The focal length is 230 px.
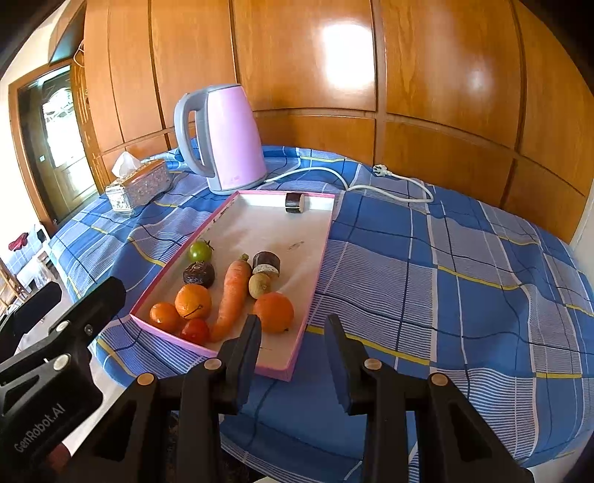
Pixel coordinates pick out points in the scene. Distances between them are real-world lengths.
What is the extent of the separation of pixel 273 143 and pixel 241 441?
2.160 feet

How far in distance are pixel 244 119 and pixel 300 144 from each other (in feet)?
0.695

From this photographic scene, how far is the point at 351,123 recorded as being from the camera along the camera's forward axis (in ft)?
1.560

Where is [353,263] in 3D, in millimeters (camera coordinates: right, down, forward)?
(80, 5, 288)

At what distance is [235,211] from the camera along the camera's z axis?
395 mm

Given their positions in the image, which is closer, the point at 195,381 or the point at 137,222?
the point at 195,381

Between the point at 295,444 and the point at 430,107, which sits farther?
the point at 430,107

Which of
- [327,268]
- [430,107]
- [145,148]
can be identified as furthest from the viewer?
[145,148]

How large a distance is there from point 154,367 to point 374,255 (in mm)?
304

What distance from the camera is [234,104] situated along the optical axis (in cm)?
36.1

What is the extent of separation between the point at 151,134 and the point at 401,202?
3.105 feet

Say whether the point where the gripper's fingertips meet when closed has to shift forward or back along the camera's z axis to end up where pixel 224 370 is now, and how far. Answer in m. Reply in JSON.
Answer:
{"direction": "back", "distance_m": 0.056}

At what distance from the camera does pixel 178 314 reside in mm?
212

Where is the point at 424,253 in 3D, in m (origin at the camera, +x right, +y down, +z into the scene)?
(0.197, -0.008, 0.299)

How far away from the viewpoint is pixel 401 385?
0.062 metres

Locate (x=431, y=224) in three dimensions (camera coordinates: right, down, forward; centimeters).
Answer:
(24.8, -6.2, 34.7)

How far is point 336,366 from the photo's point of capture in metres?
0.085

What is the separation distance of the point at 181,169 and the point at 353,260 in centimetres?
64.9

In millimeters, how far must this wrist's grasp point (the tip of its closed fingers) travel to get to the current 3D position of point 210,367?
64

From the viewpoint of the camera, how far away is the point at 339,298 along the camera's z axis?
24.4cm

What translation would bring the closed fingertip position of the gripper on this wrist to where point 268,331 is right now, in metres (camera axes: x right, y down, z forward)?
(-0.023, 0.030, 0.073)

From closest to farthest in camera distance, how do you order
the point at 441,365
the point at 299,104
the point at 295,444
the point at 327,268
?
the point at 295,444
the point at 441,365
the point at 327,268
the point at 299,104

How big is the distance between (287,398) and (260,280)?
0.404 ft

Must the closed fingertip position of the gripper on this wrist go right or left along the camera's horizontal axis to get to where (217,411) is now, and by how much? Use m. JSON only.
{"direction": "left", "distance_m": 0.025}

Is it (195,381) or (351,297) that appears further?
(351,297)

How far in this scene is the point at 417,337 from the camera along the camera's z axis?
19.9cm

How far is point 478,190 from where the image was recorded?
0.425 m
